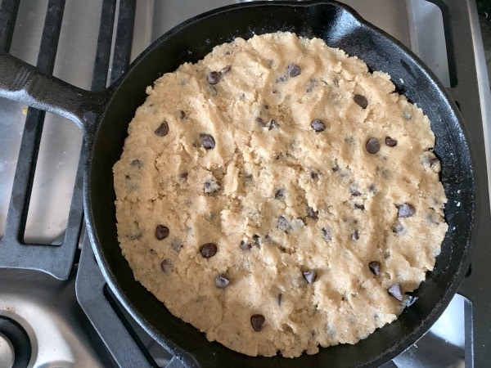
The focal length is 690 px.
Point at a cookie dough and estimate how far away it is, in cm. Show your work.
Pixel: (278, 195)
Opposite edges: (126, 143), (438, 251)
Span in the image = √((438 - 126)² + (251 - 143)²) = 330 px
Physical span ≈ 21.5 cm
Distance = focal length × physical span / span in the image = 690 × 21.5 / 330 = 45.0 cm
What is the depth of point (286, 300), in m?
0.44
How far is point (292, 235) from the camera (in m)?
0.45
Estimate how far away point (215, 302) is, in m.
0.43
